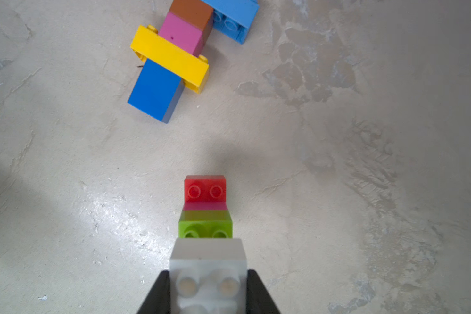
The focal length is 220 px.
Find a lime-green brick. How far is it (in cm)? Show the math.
Position in the image: (201, 224)
Opposite edges: (178, 224), (232, 224)
Size in pixels = 232 - 178 = 54 px
True size ≈ 3.4 cm
Distance = focal length * true size / size in pixels = 220 * 3.4 / 54 = 13.9 cm
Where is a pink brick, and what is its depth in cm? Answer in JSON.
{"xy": [177, 31], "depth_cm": 17.6}
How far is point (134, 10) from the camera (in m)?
0.205
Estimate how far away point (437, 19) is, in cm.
21.2
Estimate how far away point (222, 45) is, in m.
0.209
